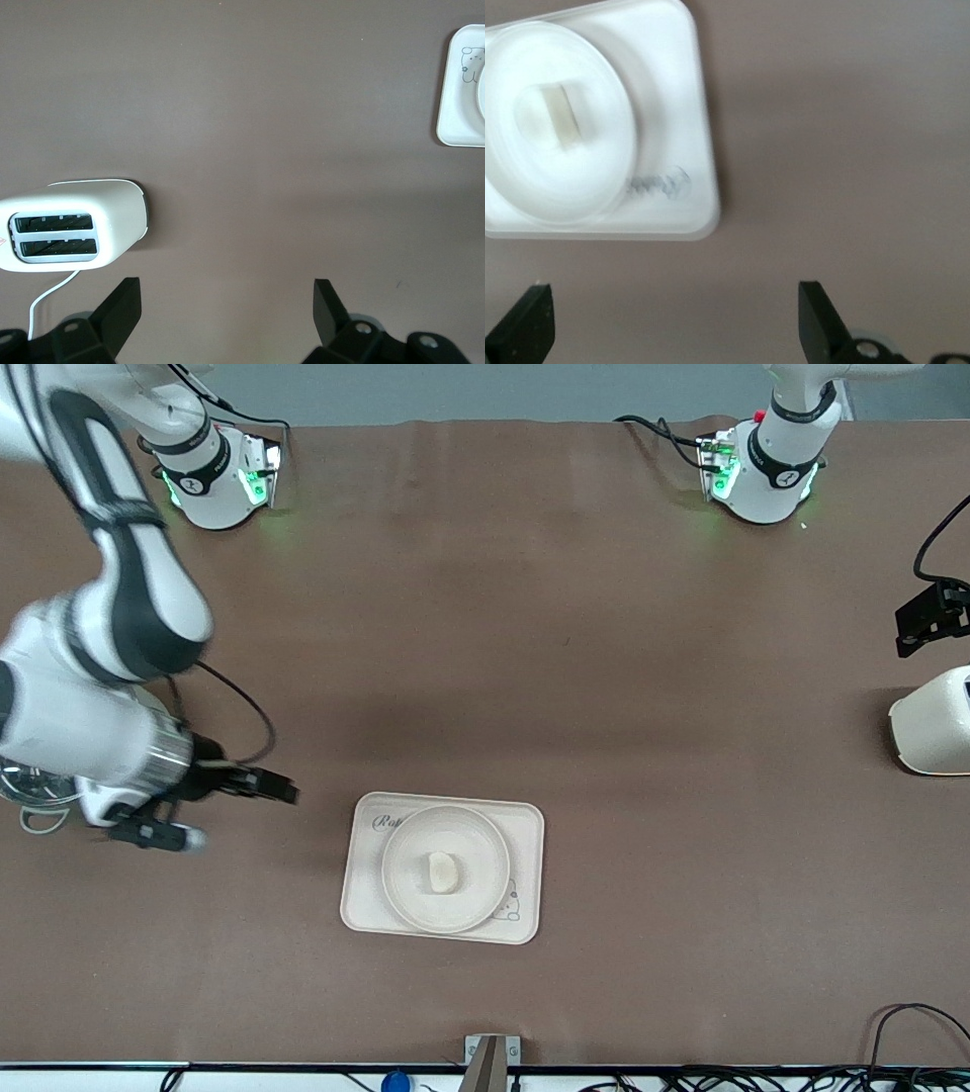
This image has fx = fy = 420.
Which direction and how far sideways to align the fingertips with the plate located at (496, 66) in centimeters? 20.1 cm to the left.
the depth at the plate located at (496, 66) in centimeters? Around 42.9 cm.
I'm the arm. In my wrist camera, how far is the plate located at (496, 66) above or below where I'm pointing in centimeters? 10.3 cm up.
